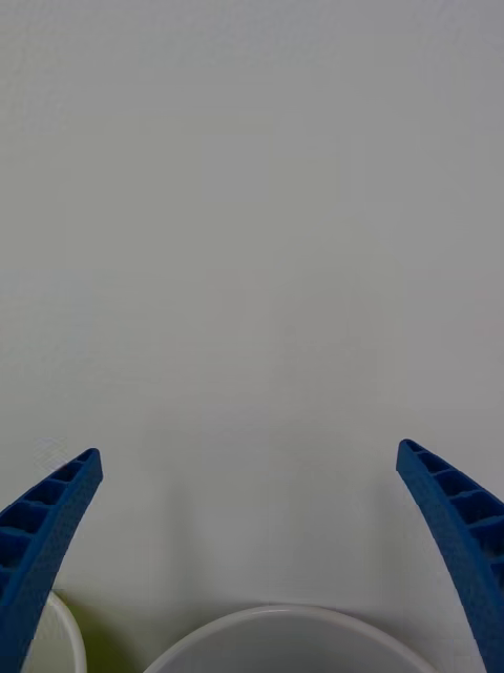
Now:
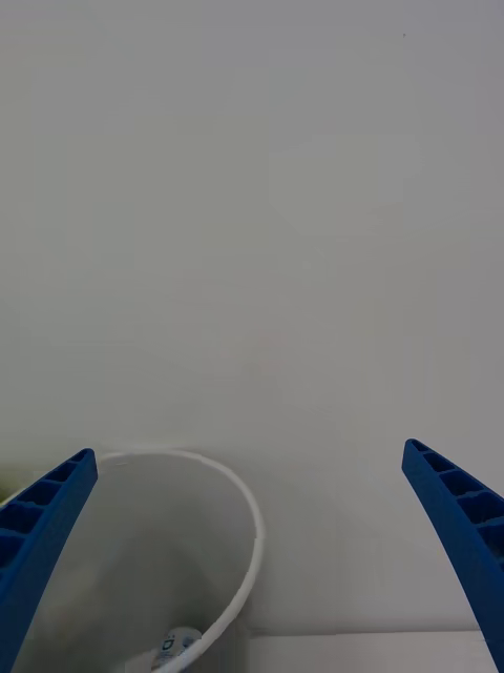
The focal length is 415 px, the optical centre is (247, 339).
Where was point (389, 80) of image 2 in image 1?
out of view
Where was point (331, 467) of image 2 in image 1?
out of view
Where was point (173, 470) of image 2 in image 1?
[344, 647]
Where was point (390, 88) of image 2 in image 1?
out of view
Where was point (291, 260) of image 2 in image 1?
out of view
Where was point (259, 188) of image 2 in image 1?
out of view
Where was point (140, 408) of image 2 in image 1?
[296, 560]
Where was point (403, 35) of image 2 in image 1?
out of view
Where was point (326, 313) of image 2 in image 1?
out of view
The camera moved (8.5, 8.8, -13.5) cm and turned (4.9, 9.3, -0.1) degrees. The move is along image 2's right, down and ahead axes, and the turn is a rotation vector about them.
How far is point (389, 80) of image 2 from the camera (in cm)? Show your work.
In image 1: out of view, so can't triangulate
Depth ≈ 27.4 cm
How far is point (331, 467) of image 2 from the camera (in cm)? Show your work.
In image 1: out of view, so can't triangulate
Depth ≈ 38.0 cm
